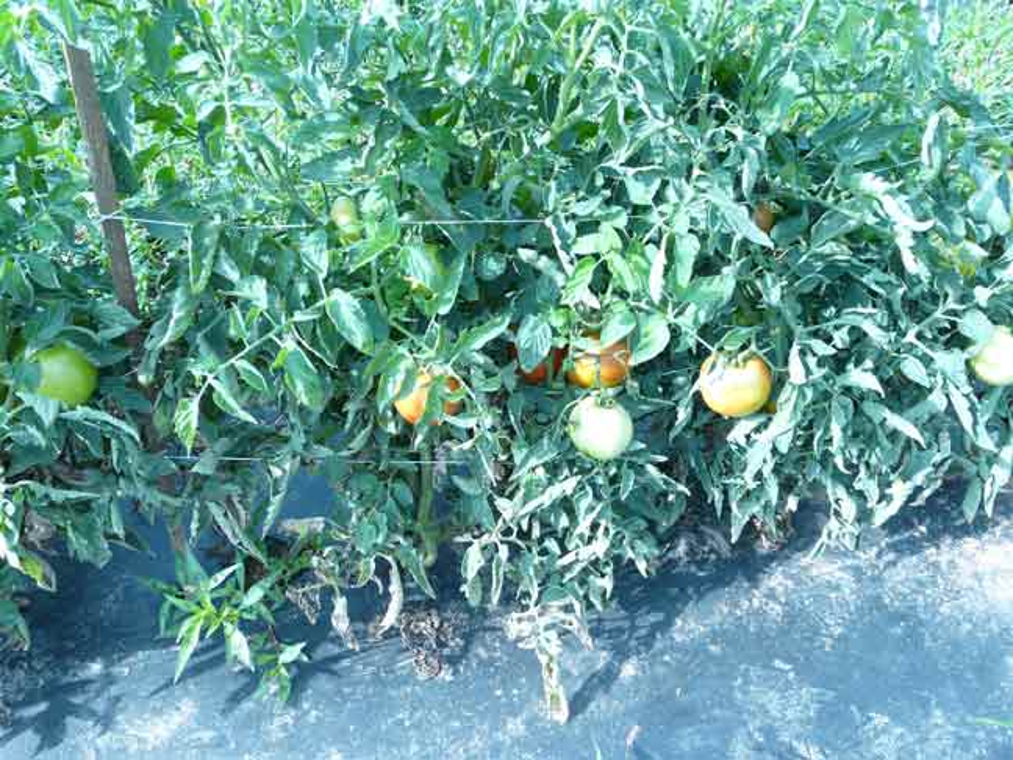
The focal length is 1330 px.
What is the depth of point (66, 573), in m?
1.707
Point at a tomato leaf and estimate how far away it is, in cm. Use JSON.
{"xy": [350, 319], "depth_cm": 125.5}
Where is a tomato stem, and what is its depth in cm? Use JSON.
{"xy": [425, 499], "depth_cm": 158.4}
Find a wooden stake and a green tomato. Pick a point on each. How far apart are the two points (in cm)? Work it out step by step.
Wooden stake: at (102, 174), depth: about 127.5 cm
Green tomato: at (601, 429), depth: about 139.2 cm
Offset across the image: about 54.6 cm
Depth offset = 139.2 - 127.5 = 11.7 cm
Total distance = sqrt(offset across the image^2 + depth offset^2) = sqrt(54.6^2 + 11.7^2) = 55.8 cm
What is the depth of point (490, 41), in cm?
123.3
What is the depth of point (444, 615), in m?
1.651
